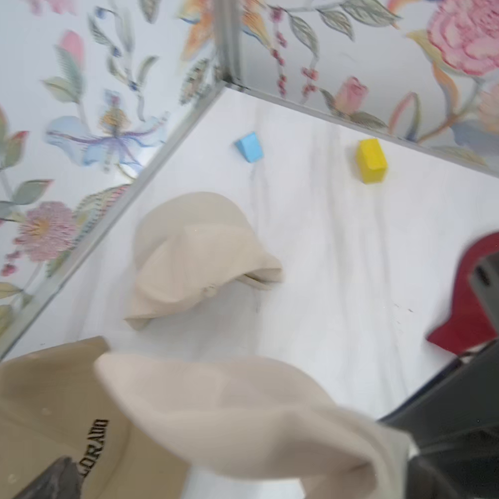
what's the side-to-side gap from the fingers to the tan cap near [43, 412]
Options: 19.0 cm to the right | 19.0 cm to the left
19.0 cm to the left
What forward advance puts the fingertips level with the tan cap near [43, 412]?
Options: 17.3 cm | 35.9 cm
17.3 cm
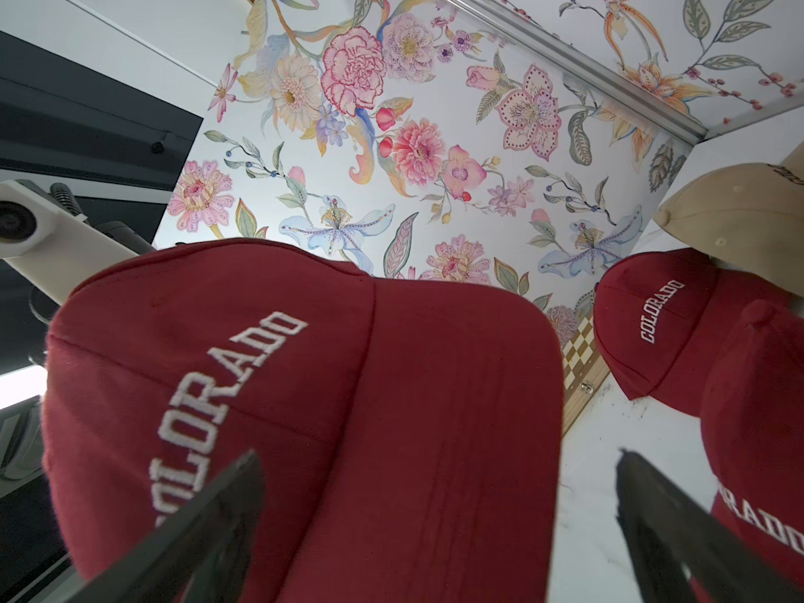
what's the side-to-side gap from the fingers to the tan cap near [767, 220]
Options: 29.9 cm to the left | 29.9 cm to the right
29.9 cm to the right
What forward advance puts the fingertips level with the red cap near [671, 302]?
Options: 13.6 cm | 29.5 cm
29.5 cm
